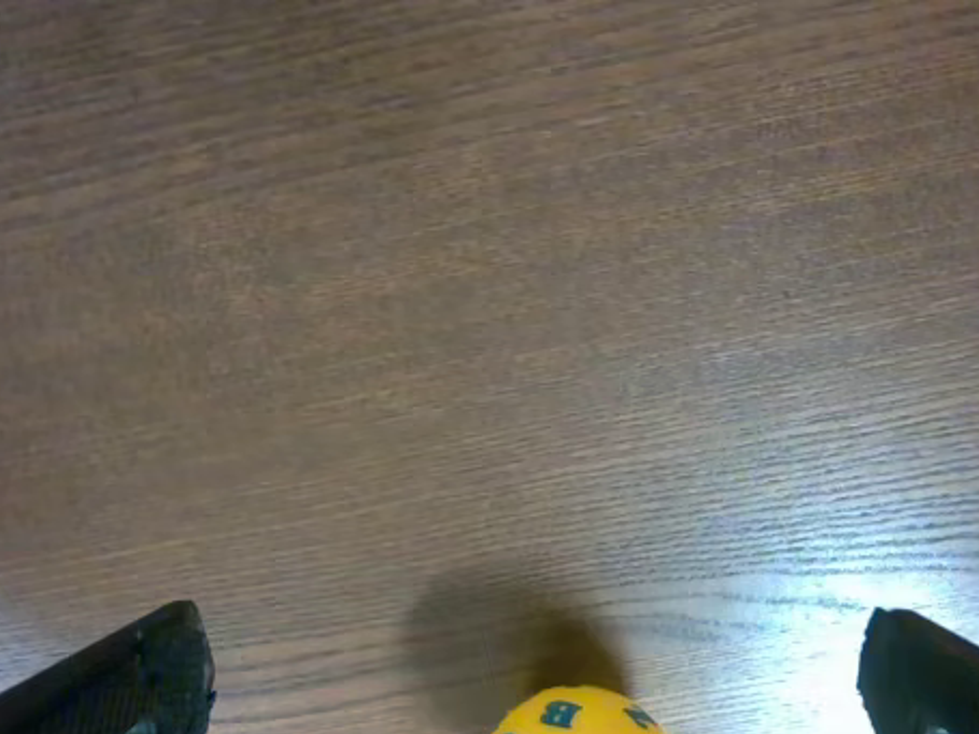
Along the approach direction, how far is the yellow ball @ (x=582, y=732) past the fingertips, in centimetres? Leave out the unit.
6

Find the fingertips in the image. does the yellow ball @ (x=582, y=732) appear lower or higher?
lower

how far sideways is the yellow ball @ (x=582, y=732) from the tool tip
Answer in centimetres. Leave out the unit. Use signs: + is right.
1

